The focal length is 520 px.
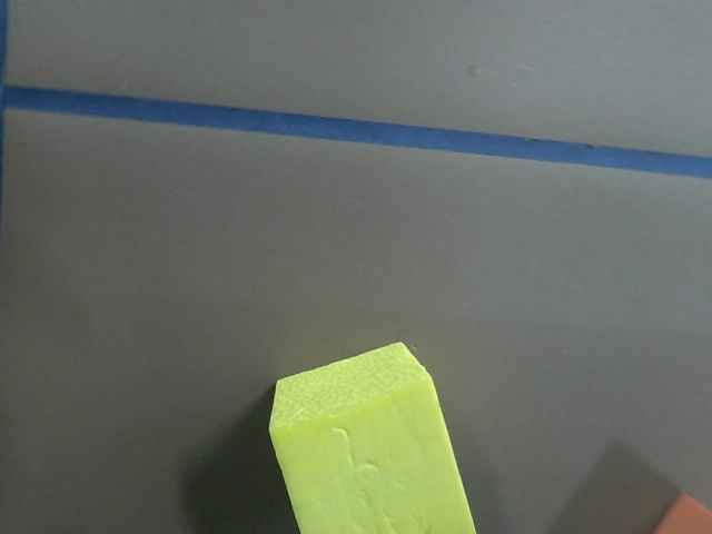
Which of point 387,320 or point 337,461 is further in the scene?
point 387,320

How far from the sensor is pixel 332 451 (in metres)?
0.18

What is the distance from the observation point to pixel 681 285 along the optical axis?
251 millimetres

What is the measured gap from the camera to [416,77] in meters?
0.23

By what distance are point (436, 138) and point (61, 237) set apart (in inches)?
6.72

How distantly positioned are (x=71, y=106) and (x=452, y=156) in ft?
0.55

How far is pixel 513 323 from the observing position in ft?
0.80

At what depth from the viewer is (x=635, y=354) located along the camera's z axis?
251mm

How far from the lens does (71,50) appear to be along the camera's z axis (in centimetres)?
21.9

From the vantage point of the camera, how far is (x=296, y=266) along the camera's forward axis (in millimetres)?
234

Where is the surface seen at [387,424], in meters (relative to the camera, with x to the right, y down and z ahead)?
(0.011, 0.054, 0.180)

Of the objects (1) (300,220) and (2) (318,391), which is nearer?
(2) (318,391)

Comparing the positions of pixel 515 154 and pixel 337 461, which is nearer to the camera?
pixel 337 461

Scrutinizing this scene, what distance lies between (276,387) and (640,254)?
0.598 ft

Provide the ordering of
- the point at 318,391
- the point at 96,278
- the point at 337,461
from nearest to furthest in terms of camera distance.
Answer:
the point at 337,461 → the point at 318,391 → the point at 96,278

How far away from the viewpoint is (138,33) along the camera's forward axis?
222 millimetres

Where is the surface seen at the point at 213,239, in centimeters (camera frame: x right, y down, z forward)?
(-6.4, -1.3, 22.9)

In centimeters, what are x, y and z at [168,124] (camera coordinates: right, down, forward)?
(-8.2, -6.3, 22.5)

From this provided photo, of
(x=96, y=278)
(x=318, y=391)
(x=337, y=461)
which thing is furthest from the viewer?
(x=96, y=278)

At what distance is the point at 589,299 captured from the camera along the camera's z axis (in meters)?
0.25

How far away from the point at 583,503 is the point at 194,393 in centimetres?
19.4

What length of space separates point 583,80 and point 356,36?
0.11 meters

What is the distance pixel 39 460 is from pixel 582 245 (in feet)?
0.87
